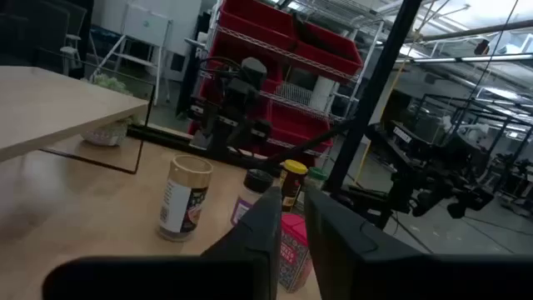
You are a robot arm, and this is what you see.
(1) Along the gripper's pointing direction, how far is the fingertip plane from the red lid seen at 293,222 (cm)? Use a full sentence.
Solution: For the fingertips to be even with the red lid seen at 293,222, the arm must advance 22.6 cm.
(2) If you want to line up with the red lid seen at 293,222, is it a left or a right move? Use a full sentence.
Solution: Relative to my fingers, the red lid seen at 293,222 is on my right.
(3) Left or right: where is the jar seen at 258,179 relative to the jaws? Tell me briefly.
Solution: The jar seen at 258,179 lies to the gripper's left.
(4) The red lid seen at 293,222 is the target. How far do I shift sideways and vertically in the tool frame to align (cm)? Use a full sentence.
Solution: It's 2.4 cm right and 16.5 cm down in the gripper's frame.
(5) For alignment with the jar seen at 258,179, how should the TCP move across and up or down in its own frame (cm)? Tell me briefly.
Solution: The gripper should go 2.6 cm left and 12.2 cm down.
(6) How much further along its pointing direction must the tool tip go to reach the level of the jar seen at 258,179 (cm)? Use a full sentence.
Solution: Measured along the approach axis, the fingertips are short of the jar seen at 258,179 by 27.2 cm.
